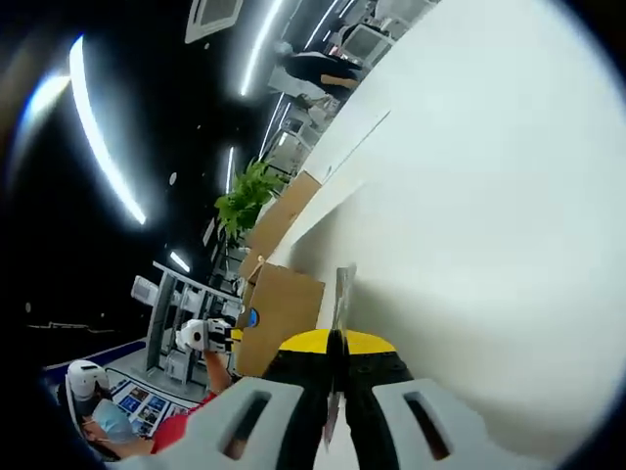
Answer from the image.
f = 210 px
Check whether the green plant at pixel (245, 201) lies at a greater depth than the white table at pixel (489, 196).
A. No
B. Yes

B

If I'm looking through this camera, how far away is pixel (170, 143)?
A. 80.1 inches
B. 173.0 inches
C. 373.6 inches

A

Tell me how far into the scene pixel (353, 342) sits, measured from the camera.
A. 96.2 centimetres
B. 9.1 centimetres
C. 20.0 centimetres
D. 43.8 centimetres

B

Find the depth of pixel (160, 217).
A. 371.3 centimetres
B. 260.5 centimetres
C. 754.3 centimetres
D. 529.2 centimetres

B

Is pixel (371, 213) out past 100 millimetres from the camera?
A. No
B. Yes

B

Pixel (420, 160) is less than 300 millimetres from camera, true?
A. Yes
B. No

A

